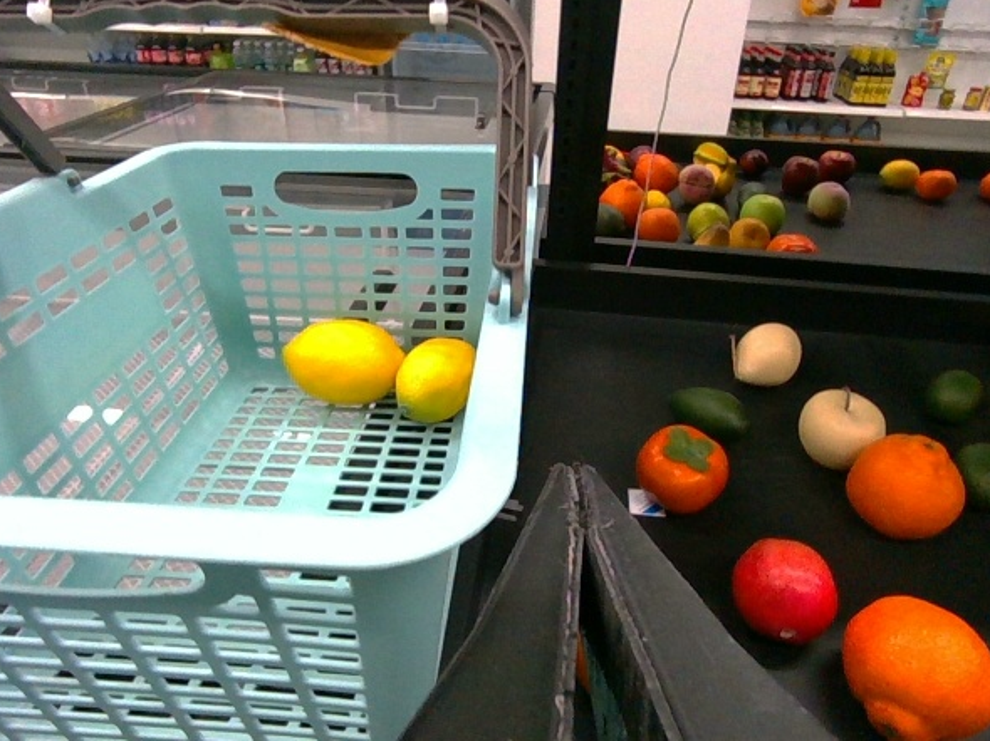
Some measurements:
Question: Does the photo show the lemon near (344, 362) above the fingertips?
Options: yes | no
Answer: yes

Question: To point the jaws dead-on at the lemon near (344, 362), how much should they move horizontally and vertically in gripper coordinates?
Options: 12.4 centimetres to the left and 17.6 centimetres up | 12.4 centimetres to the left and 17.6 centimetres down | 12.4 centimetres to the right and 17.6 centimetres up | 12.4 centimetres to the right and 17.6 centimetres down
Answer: 12.4 centimetres to the left and 17.6 centimetres down

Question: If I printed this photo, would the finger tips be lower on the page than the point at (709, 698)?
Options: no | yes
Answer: no

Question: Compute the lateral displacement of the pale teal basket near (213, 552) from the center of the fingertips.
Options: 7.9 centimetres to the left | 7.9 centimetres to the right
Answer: 7.9 centimetres to the left

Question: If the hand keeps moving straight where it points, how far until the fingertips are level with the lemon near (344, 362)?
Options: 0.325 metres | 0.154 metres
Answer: 0.325 metres

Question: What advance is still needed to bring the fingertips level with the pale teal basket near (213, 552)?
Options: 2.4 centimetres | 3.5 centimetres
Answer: 3.5 centimetres

